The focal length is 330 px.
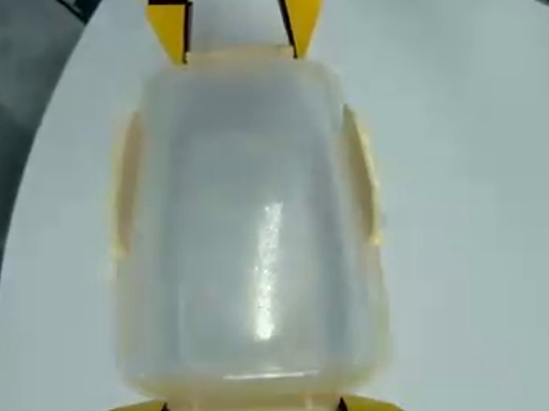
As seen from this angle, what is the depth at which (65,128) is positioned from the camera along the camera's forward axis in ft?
0.81

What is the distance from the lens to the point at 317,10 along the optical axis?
0.17 meters

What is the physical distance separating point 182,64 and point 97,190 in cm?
11.3

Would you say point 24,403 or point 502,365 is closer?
point 24,403

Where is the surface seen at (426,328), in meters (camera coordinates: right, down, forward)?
(0.099, 0.076, 0.189)

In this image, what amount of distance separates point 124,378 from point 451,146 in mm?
298

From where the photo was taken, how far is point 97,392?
6.36 inches

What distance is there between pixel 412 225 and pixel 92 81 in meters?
0.30

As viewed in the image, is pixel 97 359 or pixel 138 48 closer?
pixel 97 359

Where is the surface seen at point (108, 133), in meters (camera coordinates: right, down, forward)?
(-0.133, -0.062, 0.245)

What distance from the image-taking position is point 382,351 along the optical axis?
181 mm

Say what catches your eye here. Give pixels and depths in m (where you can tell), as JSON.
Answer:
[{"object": "white table", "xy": [530, 201], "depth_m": 0.237}, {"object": "clear plastic container", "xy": [247, 233]}]

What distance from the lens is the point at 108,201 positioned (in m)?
0.22

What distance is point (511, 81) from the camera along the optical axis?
0.31 metres

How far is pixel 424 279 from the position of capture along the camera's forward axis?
20.3 cm

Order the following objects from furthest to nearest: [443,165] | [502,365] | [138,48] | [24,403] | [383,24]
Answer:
[383,24], [138,48], [443,165], [502,365], [24,403]

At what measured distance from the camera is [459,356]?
18.1 cm

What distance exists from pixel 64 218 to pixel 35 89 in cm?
17.7
